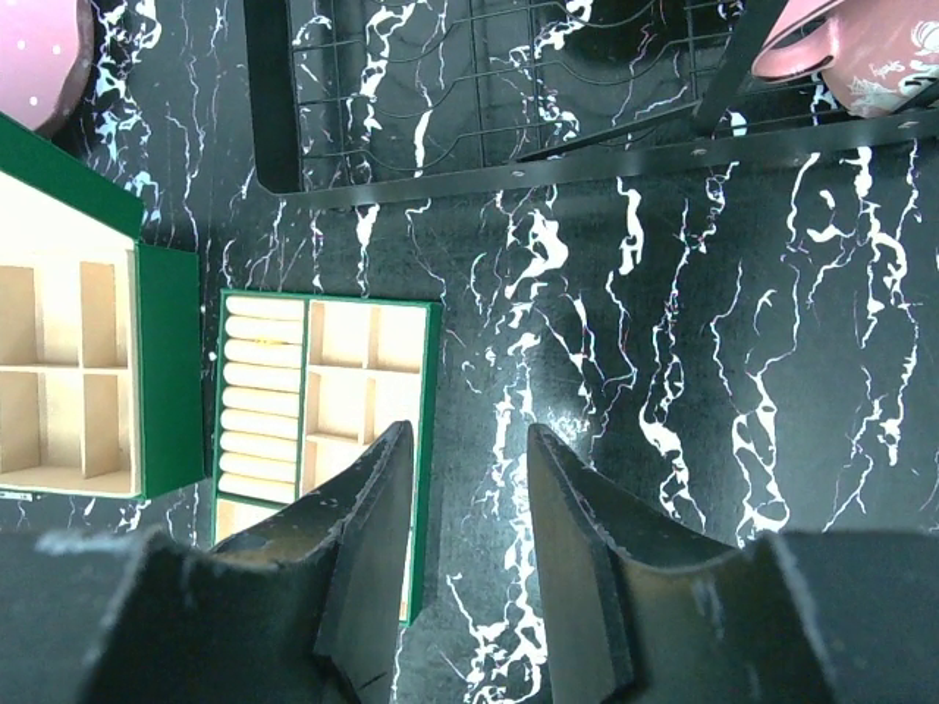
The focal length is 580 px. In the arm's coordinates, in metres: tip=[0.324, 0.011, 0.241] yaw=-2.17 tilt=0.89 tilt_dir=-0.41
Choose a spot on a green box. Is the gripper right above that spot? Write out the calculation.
Green box: at (99, 311)
Where the gripper would land: (553, 387)
Error right in the image ≈ -0.337 m
Error up in the image ≈ 0.057 m
Image right, in the arm's axes = (cos(yaw), sin(yaw)) = (cos(-2.17), sin(-2.17)) = (-0.564, -0.826)
Image up, in the arm's axes = (-sin(yaw), cos(yaw)) = (0.826, -0.564)
Move = error right × image right + error up × image up = -0.337 × (-0.564, -0.826) + 0.057 × (0.826, -0.564) = (0.237, 0.246) m
Target = tip + move = (0.324, 0.011) + (0.237, 0.246) = (0.561, 0.257) m
Distance to move = √(0.237² + 0.246²) = 0.342 m
Lined up (within 0.02 m)? 0.342 ≥ 0.02, so no
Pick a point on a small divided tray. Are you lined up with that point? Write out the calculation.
Small divided tray: at (320, 373)
Where the gripper would land: (553, 387)
Error right in the image ≈ -0.157 m
Error up in the image ≈ 0.010 m
Image right, in the arm's axes = (cos(yaw), sin(yaw)) = (cos(-2.17), sin(-2.17)) = (-0.564, -0.826)
Image up, in the arm's axes = (-sin(yaw), cos(yaw)) = (0.826, -0.564)
Move = error right × image right + error up × image up = -0.157 × (-0.564, -0.826) + 0.010 × (0.826, -0.564) = (0.097, 0.124) m
Target = tip + move = (0.324, 0.011) + (0.097, 0.124) = (0.421, 0.135) m
Distance to move = √(0.097² + 0.124²) = 0.157 m
Lined up (within 0.02 m)? 0.157 ≥ 0.02, so no
